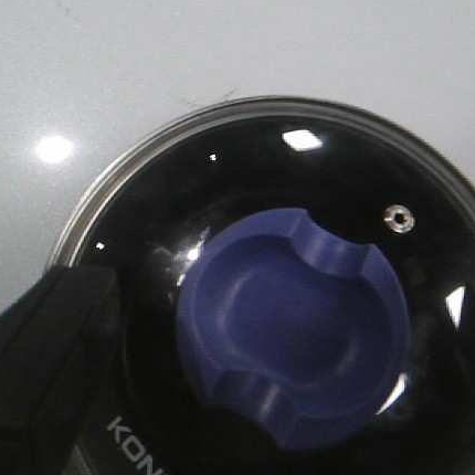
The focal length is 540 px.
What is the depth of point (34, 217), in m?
0.276
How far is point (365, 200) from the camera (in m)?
0.201
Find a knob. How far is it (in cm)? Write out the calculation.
Pixel: (294, 333)
Endpoints: (187, 271), (395, 381)
Span in the image = √((395 − 187)² + (381 − 271)²) = 235 px
True span ≈ 5.8 cm
Distance = focal length × true span / span in the image = 540 × 5.8 / 235 = 13.3 cm
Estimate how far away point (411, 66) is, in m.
0.311
